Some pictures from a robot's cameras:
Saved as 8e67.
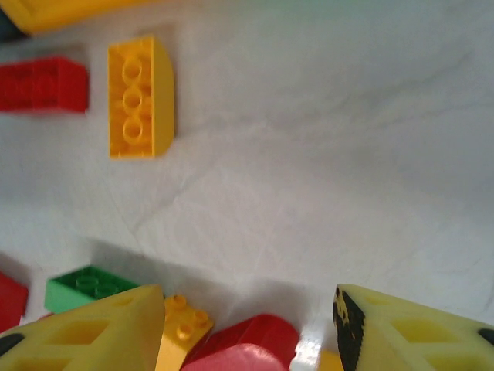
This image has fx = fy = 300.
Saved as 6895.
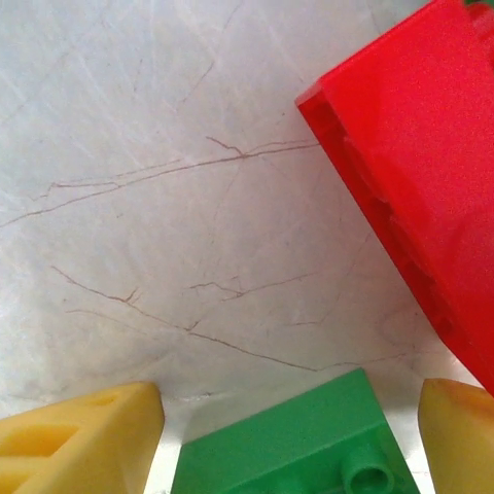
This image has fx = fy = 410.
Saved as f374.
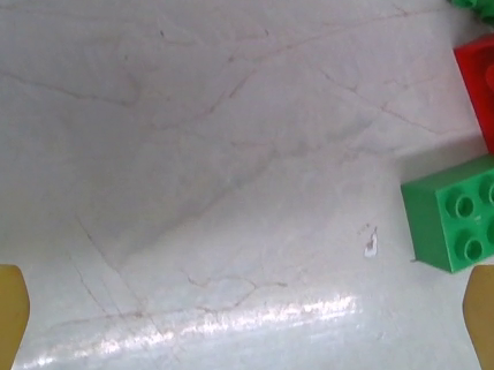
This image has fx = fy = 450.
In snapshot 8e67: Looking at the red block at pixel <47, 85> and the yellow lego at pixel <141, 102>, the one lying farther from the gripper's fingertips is the red block.
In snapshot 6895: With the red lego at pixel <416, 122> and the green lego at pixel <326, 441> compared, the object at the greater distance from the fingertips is the red lego.
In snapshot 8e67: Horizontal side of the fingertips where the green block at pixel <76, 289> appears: left
